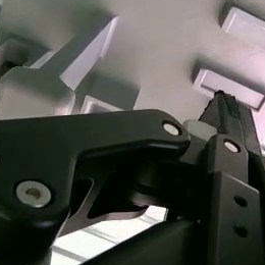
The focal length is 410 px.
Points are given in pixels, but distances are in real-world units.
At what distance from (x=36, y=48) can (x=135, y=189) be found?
0.706ft

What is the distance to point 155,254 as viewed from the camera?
0.08m

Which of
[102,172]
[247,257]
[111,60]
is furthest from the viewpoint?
[111,60]

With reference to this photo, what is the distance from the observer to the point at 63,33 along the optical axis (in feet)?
0.99

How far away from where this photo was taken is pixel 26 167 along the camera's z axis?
84mm

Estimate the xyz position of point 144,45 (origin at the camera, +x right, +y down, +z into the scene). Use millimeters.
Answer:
(9, -63, 296)

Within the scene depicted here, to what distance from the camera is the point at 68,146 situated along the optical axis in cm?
9.5

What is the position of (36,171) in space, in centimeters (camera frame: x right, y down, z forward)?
(-1.9, 0.8, 8.4)

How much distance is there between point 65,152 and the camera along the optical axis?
0.09 m

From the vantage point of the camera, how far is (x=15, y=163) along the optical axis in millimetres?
84

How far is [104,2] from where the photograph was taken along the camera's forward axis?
28.7 centimetres

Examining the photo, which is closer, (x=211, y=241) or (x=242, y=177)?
(x=211, y=241)

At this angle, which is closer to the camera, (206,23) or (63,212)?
(63,212)

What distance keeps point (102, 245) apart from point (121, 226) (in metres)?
0.03

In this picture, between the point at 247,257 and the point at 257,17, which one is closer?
the point at 247,257

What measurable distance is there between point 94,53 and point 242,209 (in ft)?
0.63

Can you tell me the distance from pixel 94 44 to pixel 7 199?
0.608 feet

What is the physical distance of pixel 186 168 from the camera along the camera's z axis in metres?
0.12

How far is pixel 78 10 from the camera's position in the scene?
29.3cm

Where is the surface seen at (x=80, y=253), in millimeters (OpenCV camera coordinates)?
(-51, 121, 413)

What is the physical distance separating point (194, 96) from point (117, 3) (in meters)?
0.09

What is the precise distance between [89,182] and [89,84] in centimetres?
21.6

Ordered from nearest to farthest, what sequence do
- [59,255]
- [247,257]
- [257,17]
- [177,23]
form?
[247,257], [257,17], [177,23], [59,255]
